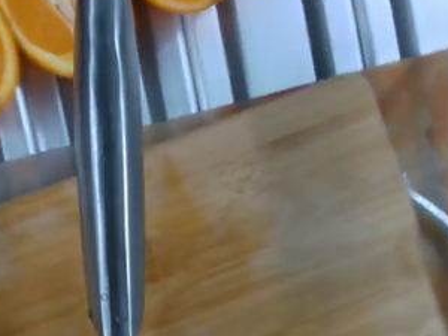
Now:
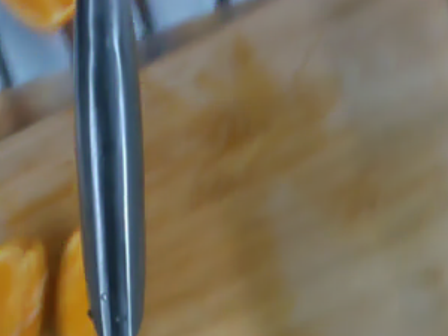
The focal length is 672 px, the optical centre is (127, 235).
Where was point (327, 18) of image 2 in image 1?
[263, 155]
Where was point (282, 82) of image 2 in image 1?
[211, 216]
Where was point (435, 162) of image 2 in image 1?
[369, 320]
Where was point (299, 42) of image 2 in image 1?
[232, 176]
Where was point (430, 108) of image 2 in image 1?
[367, 261]
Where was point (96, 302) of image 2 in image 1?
moved
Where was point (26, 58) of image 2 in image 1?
out of view
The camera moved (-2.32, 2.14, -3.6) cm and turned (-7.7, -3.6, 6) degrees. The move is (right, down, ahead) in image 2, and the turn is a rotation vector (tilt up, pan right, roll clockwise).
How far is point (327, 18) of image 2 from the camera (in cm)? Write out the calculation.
Same point in image 1: (263, 155)
Lens distortion: small
Corrected for the turn = (263, 155) rotated by (7.7, 3.6, -6) degrees = (298, 43)
Parallax in x = 298 - 327 = -29 px
Pixels from centre = 298 - 127 = 171 px
Depth = (focal length * move right - pixels from centre * move ahead) / parallax = (672 * (-2.32) - 171 * (-3.6)) / (-29) = (-1559.04 - (-615.6)) / (-29) = -943.44 / (-29) = 32.5 cm
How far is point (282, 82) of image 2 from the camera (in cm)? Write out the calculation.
Same point in image 1: (211, 216)
Lens distortion: small
Corrected for the turn = (211, 216) rotated by (7.7, 3.6, -6) degrees = (248, 113)
Parallax in x = 248 - 282 = -34 px
Pixels from centre = 248 - 127 = 121 px
Depth = (focal length * move right - pixels from centre * move ahead) / parallax = (672 * (-2.32) - 121 * (-3.6)) / (-34) = (-1559.04 - (-435.6)) / (-34) = -1123.44 / (-34) = 33.0 cm
